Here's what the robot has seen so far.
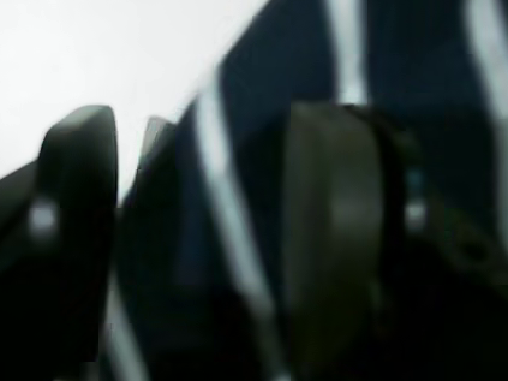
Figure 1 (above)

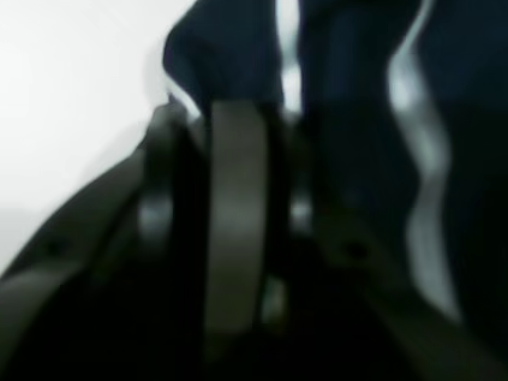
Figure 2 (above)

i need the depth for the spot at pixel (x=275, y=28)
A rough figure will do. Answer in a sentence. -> Seen from the camera, the spot at pixel (x=275, y=28) lies at a depth of 0.12 m.
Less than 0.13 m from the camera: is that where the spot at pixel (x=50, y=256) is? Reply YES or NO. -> YES.
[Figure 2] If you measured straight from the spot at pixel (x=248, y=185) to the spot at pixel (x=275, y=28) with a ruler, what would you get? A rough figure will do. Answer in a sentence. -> A straight line from the spot at pixel (x=248, y=185) to the spot at pixel (x=275, y=28) would be 0.04 m long.
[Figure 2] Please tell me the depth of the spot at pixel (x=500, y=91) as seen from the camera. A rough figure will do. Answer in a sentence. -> The spot at pixel (x=500, y=91) has a depth from the camera of 0.13 m.
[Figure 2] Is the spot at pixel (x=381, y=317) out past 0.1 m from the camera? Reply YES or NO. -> NO.
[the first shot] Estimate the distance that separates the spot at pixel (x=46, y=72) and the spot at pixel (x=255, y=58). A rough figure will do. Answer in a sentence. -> Between the spot at pixel (x=46, y=72) and the spot at pixel (x=255, y=58), the distance is 0.04 m.
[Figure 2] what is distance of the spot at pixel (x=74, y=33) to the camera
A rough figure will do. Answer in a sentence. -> By my estimate, the spot at pixel (x=74, y=33) is 0.13 m from the camera.
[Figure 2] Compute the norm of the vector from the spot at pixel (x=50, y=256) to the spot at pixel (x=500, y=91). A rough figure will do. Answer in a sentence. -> Measured point to point, the spot at pixel (x=50, y=256) and the spot at pixel (x=500, y=91) are 0.09 m apart.
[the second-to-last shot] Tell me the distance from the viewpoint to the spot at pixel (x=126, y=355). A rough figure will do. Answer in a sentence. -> The spot at pixel (x=126, y=355) appears at a camera distance of 0.14 m.
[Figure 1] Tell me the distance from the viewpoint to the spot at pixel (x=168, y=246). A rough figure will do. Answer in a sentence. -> From the lens, the spot at pixel (x=168, y=246) is about 0.14 m away.
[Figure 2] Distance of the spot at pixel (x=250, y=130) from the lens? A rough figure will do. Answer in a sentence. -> Measured from the camera, the spot at pixel (x=250, y=130) is 0.10 m away.
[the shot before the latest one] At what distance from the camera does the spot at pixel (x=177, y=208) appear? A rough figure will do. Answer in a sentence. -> From where the picture was taken, the spot at pixel (x=177, y=208) is about 0.14 m away.
